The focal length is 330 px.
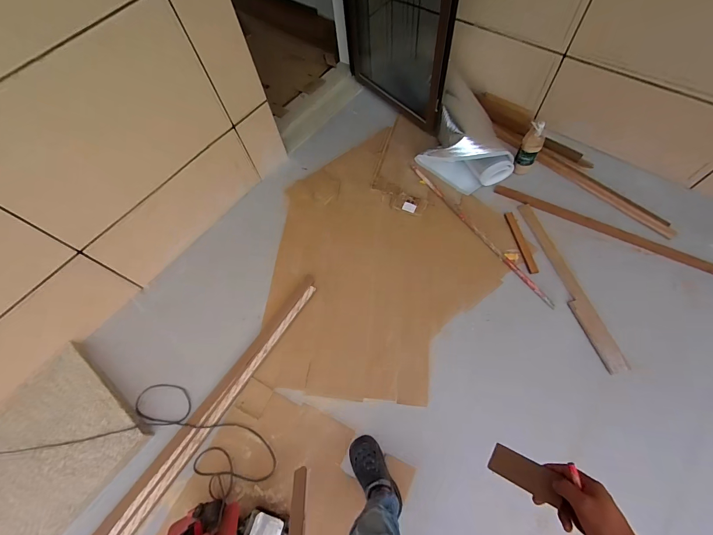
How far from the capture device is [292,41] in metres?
2.227

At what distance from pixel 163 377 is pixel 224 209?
88.7 cm

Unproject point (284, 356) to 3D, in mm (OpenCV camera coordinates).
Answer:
(-327, 404, 1490)

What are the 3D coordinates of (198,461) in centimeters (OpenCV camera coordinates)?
(-63.8, 78.3, 132.0)

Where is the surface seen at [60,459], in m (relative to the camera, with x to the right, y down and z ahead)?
(-1.166, 0.757, 1.292)

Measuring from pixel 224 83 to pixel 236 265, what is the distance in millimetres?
858

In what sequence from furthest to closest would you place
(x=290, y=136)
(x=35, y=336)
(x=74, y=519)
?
(x=290, y=136) → (x=35, y=336) → (x=74, y=519)

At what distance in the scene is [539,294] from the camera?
4.893 feet

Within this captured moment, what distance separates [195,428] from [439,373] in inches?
42.31

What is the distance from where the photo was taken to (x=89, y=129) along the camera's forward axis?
1234mm

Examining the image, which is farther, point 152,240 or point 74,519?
point 152,240

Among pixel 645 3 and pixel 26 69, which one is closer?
pixel 26 69

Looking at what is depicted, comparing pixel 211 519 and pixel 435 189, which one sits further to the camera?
pixel 435 189

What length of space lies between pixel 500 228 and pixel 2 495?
2.387 meters

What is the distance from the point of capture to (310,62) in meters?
2.158

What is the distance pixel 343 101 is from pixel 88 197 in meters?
1.434

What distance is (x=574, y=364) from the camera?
4.598ft

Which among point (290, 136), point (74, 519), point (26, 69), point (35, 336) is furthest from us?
point (290, 136)

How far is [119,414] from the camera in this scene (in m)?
1.363

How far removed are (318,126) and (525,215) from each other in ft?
4.197

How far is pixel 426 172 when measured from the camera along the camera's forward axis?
5.924 feet

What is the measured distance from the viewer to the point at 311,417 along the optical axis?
1.365 m

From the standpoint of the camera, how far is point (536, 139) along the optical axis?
5.233 ft
